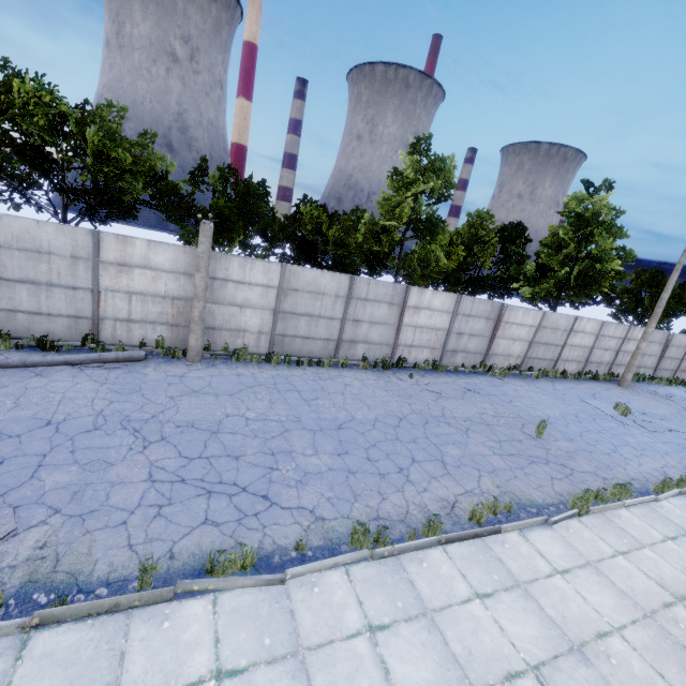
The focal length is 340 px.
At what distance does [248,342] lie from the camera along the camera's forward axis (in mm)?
13453

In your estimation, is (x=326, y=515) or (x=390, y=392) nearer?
(x=326, y=515)

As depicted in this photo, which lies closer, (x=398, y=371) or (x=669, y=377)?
(x=398, y=371)

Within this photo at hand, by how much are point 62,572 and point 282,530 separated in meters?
3.06

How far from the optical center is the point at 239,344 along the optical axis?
13352mm

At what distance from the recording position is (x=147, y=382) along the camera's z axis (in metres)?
9.91

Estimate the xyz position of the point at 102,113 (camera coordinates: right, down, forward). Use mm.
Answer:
(-9586, -9159, 13664)

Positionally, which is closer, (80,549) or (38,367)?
(80,549)

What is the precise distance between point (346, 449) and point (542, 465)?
19.7ft

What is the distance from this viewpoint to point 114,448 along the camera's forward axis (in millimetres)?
7059

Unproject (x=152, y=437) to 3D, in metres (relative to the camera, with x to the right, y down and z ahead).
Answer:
(-4.23, 2.11, 7.63)

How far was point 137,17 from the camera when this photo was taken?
5762 cm

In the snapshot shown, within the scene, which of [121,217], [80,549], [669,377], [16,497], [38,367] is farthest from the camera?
[669,377]

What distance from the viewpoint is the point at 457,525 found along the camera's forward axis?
23.0 feet

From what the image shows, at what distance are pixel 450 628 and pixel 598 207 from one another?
24675mm

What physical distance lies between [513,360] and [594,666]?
638 inches

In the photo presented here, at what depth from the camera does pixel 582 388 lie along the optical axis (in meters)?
19.4

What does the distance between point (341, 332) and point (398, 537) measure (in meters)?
9.37

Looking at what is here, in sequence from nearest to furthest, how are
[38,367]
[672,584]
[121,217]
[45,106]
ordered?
[672,584] → [38,367] → [45,106] → [121,217]

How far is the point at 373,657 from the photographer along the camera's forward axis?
4.42 meters

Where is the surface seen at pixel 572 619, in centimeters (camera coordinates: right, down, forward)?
(372, 447, 555)

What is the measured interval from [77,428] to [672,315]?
3998 centimetres

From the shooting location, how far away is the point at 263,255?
17.1 metres
